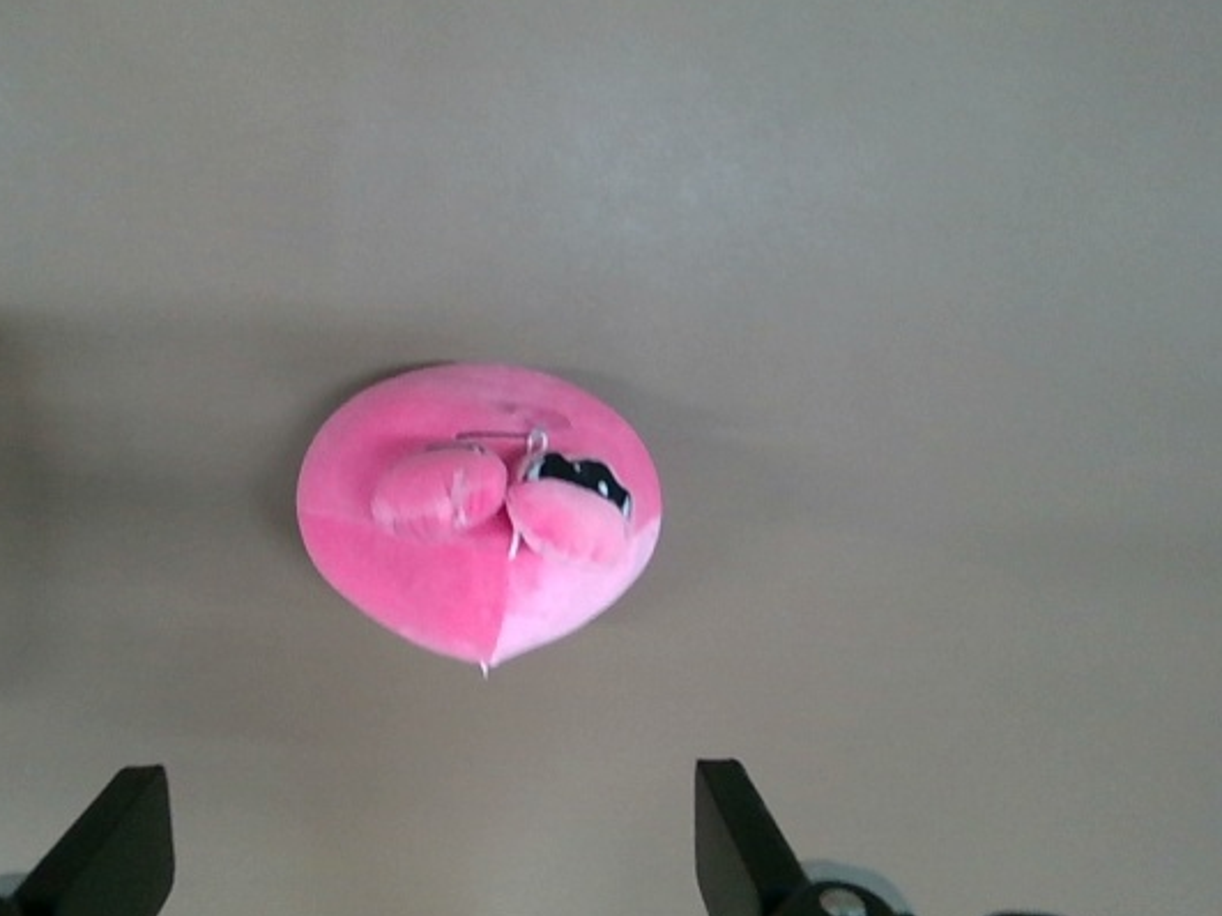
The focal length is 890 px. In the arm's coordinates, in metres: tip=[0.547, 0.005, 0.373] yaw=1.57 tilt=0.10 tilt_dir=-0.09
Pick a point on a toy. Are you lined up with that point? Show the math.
Toy: pixel (479, 502)
Spot straight below the gripper: (465, 497)
Error right in the picture ≈ 0.005 m
Error up in the picture ≈ -0.002 m
Picture right, in the arm's axes = (cos(yaw), sin(yaw)) = (cos(1.57), sin(1.57)) = (0.001, 1.000)
Picture up, in the arm's axes = (-sin(yaw), cos(yaw)) = (-1.000, 0.001)
Move = error right * picture right + error up * picture up = 0.005 * (0.001, 1.000) + (-0.002) * (-1.000, 0.001) = (0.002, 0.005) m
Target = tip + move = (0.547, 0.005) + (0.002, 0.005) = (0.549, 0.010) m
Distance to move = sqrt(0.002^2 + 0.005^2) = 0.005 m
Lined up (within 0.02 m)? 0.005 < 0.02, so yes
